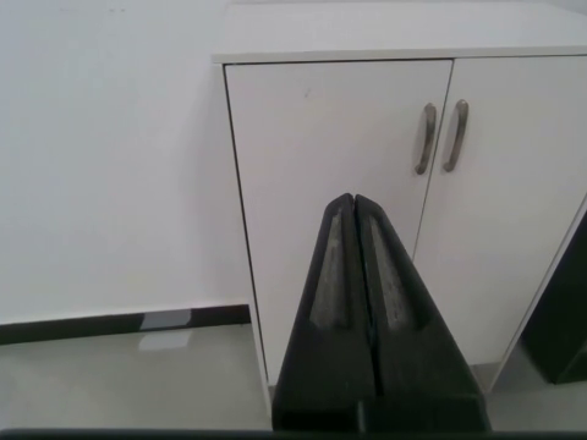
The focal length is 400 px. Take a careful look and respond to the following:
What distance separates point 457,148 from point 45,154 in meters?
0.627

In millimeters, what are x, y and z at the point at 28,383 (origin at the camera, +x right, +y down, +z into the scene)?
(-552, 342, 859)

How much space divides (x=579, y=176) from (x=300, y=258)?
37.8 centimetres

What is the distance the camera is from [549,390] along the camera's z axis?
2.600 feet

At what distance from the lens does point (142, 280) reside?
0.862 m

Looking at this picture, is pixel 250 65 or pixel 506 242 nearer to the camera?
pixel 250 65

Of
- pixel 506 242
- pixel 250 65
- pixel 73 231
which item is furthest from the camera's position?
pixel 73 231

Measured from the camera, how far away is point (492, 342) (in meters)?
0.704

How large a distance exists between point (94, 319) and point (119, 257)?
20.1 centimetres

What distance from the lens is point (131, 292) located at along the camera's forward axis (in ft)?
2.888

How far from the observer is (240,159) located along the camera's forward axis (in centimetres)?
43.4

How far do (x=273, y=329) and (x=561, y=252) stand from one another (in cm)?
44.9

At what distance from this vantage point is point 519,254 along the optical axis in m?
0.565

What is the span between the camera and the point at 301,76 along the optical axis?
38.6 cm

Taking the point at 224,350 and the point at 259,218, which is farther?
the point at 224,350

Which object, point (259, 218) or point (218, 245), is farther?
point (218, 245)

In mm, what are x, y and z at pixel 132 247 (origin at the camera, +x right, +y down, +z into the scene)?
(-314, 54, 802)

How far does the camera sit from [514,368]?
83.4 centimetres

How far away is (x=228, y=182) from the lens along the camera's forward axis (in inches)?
28.32

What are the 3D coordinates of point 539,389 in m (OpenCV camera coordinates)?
(0.522, 0.359, 0.795)

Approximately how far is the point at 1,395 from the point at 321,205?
2.678ft

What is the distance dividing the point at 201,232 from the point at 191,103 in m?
0.263

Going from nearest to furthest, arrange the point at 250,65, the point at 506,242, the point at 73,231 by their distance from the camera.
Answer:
the point at 250,65 → the point at 506,242 → the point at 73,231
